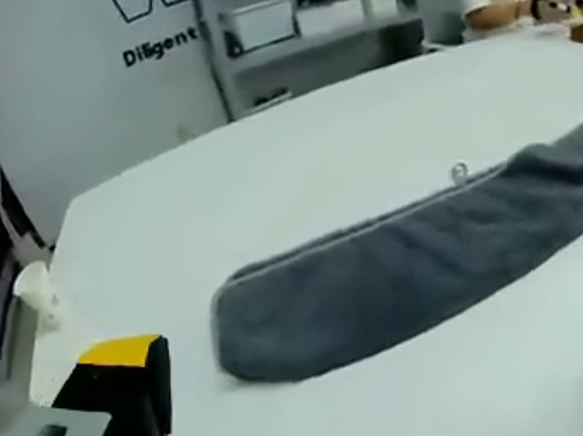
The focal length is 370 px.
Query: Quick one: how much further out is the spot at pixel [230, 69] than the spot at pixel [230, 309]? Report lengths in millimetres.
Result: 1479 mm
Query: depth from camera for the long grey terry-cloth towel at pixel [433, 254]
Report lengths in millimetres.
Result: 381 mm
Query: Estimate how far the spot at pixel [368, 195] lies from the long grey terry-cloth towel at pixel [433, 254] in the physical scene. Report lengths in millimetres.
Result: 159 mm
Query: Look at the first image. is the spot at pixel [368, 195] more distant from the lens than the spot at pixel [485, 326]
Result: yes
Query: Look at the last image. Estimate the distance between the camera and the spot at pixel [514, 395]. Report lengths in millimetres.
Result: 236 mm
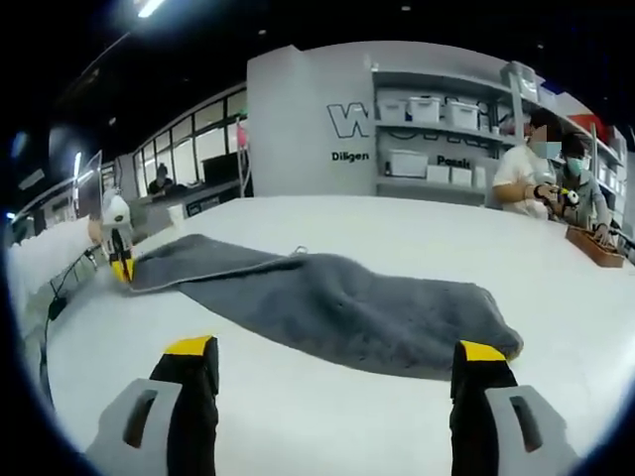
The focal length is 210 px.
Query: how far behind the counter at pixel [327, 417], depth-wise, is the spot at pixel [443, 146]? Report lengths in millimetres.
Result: 1875 mm
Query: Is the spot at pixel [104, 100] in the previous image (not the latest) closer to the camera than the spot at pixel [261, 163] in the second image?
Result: yes
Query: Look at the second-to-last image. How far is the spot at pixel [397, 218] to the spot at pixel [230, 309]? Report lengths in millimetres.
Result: 233 mm
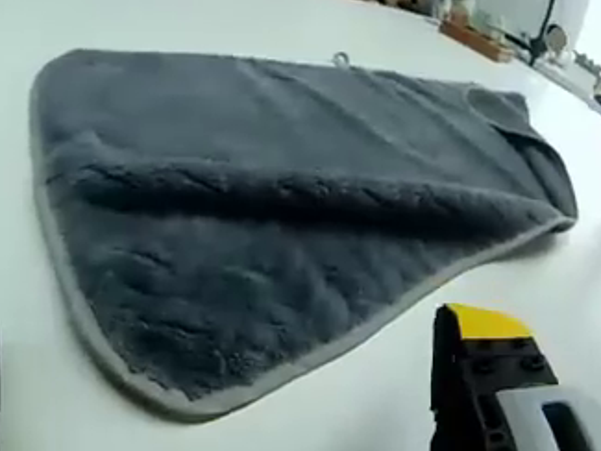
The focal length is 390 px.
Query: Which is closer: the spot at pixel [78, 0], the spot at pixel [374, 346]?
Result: the spot at pixel [374, 346]
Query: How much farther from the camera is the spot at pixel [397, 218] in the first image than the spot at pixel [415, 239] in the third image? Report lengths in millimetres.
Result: 213 mm
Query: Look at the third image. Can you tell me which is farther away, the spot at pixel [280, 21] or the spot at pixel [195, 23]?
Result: the spot at pixel [280, 21]
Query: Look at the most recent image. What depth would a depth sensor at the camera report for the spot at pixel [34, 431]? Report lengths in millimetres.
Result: 98 mm
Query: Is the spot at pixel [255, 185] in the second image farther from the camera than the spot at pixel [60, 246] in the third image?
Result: yes
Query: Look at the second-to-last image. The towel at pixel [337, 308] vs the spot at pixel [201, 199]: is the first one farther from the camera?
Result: no
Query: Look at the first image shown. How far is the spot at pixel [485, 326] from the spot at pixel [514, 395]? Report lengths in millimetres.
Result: 78 mm
